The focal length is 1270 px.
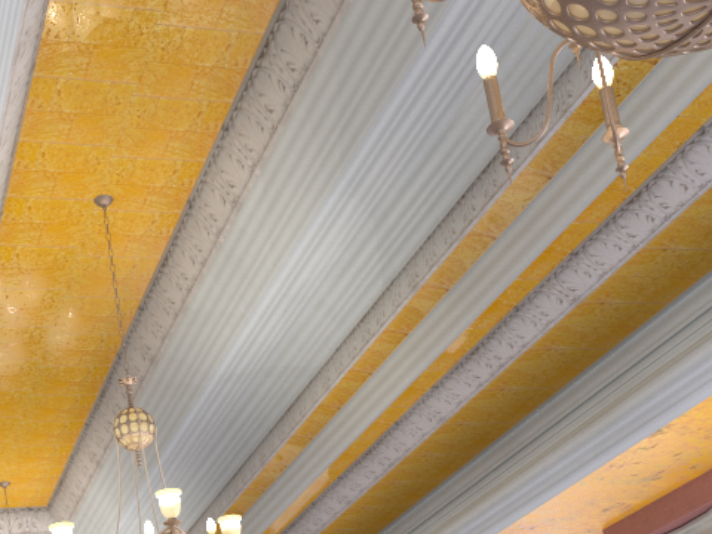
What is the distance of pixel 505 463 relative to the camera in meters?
7.03

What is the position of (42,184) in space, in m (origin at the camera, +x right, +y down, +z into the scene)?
(-1.47, -0.37, 6.31)

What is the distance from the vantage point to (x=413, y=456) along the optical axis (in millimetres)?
7141

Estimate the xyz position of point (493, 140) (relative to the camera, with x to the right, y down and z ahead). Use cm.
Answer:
(53, -46, 546)

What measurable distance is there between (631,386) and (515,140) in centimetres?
125

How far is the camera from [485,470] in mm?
7318

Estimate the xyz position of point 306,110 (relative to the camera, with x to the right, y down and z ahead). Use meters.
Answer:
(-0.21, -0.61, 5.73)

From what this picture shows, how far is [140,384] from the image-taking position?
26.3ft

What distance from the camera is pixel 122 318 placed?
25.0 feet

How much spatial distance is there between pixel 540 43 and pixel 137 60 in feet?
5.45

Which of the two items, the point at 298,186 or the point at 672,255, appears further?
the point at 298,186

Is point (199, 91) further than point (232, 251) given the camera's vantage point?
No

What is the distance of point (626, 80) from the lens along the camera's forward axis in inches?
193

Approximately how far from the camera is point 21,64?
536 centimetres

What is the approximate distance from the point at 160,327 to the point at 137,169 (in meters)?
1.35

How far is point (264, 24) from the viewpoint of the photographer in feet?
18.6

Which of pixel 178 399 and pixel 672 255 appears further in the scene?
pixel 178 399

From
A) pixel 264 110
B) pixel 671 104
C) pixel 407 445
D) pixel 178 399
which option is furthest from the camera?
pixel 178 399

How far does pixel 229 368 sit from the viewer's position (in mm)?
7301

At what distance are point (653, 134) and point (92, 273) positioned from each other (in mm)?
3355

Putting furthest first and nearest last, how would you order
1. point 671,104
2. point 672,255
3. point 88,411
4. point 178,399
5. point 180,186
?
point 88,411, point 178,399, point 180,186, point 672,255, point 671,104

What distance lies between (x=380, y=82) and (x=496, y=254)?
89 cm

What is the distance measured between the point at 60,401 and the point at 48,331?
103cm
